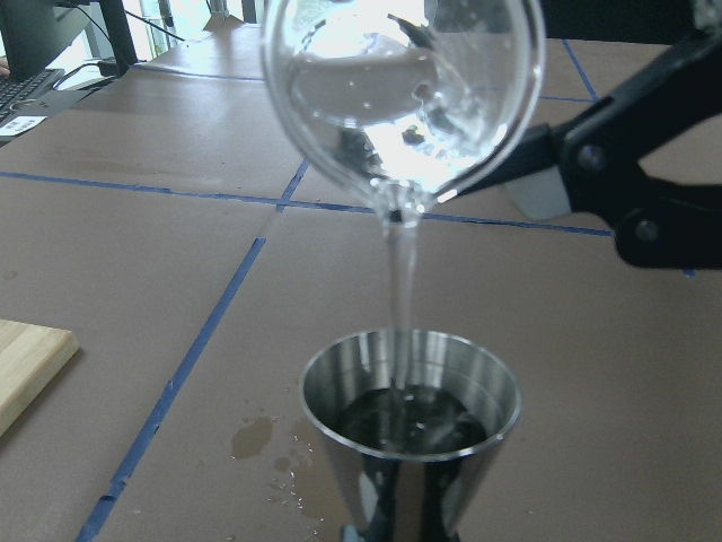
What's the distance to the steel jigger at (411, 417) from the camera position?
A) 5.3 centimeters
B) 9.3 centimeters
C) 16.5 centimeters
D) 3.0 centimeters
C
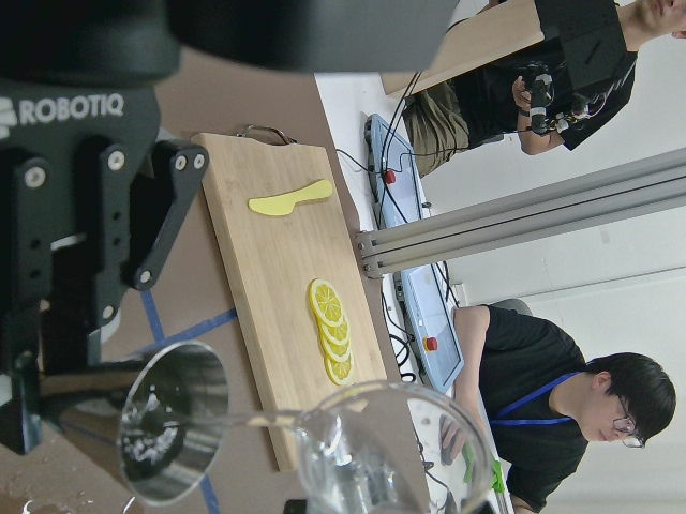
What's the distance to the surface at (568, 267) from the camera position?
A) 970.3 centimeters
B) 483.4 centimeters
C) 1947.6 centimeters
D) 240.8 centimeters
D
